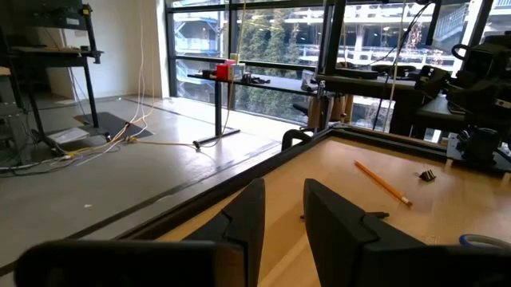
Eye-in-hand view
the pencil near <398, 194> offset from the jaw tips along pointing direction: 32.0 cm.
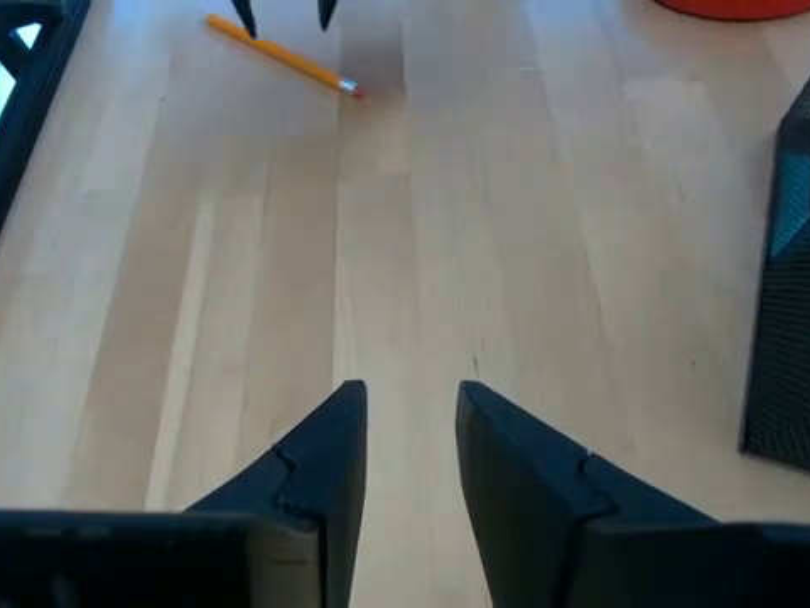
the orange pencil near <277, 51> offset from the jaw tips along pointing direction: 36.7 cm.
